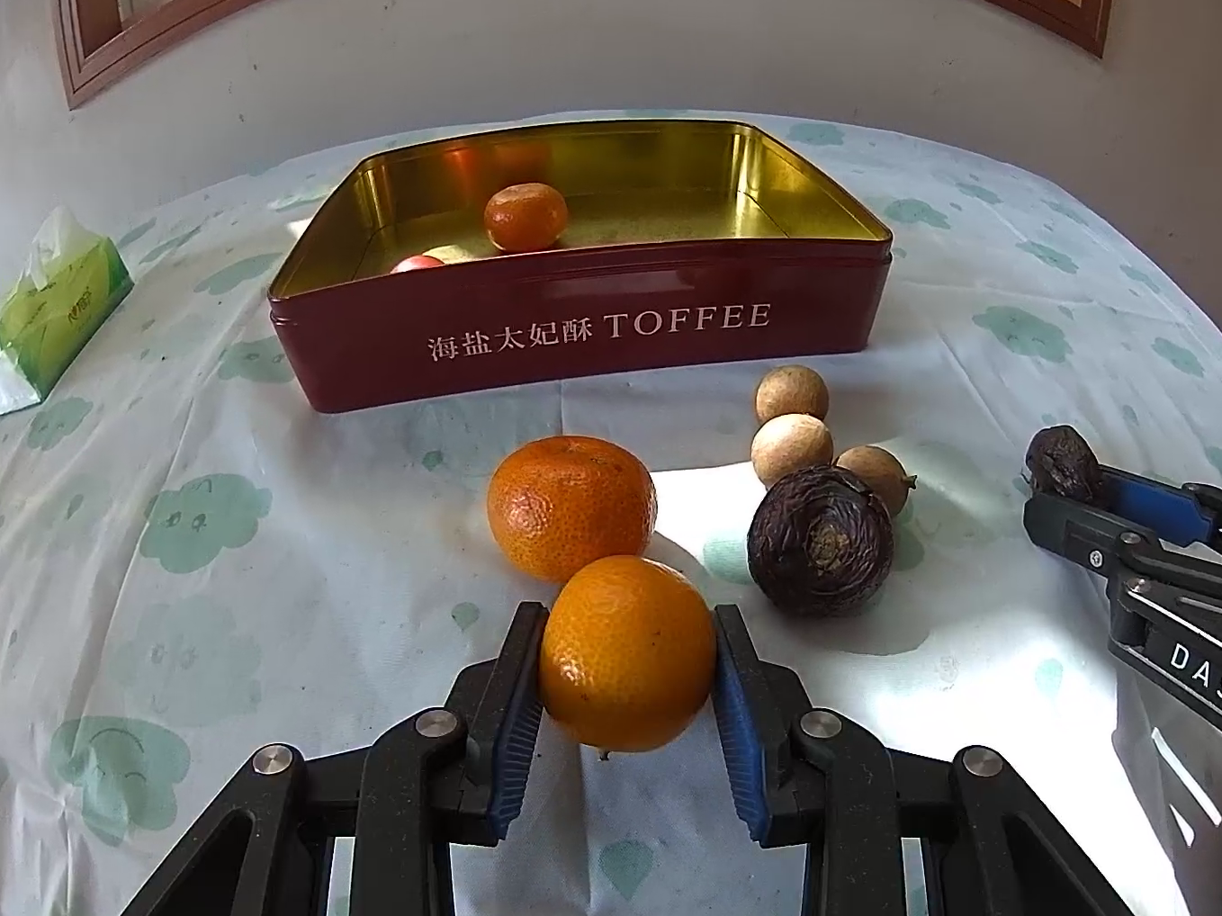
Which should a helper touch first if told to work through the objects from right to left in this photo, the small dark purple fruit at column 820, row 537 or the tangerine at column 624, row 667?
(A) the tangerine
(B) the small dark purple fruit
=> (B)
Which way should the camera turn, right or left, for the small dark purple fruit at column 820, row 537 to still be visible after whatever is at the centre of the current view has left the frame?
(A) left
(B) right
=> (B)
